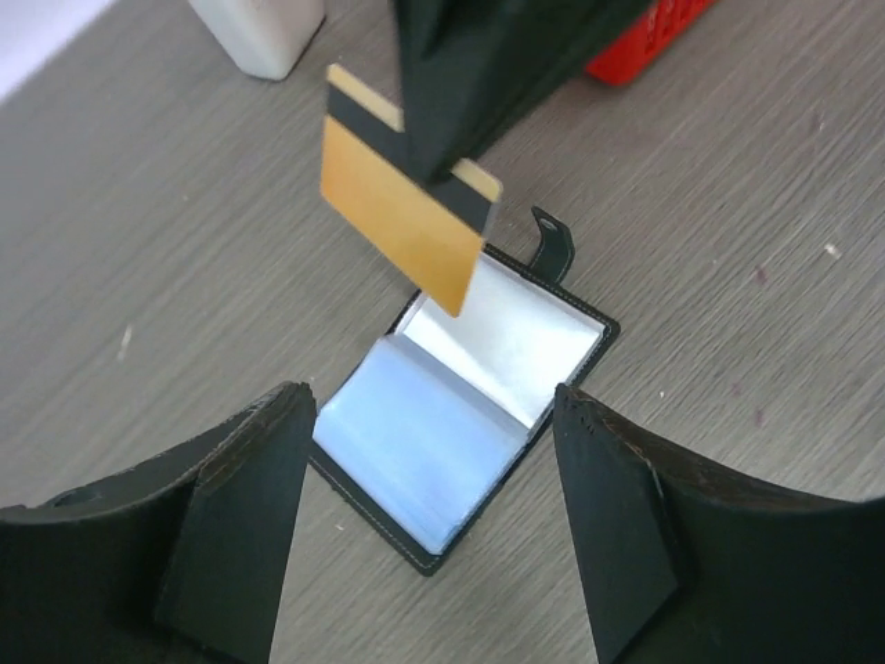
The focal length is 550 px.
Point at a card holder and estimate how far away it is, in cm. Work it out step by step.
Location: (444, 407)
Opposite edges: (360, 513), (573, 251)
Size in the image = √((573 − 360)² + (513 − 251)²) = 338 px
Physical size ≈ 17.6 cm
Distance from the camera = focal length × physical size / size in the image = 550 × 17.6 / 338 = 28.6 cm
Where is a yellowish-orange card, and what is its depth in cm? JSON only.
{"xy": [429, 228], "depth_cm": 17.8}
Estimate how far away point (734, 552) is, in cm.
6.1
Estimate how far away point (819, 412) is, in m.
0.24
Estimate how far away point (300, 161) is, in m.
0.38
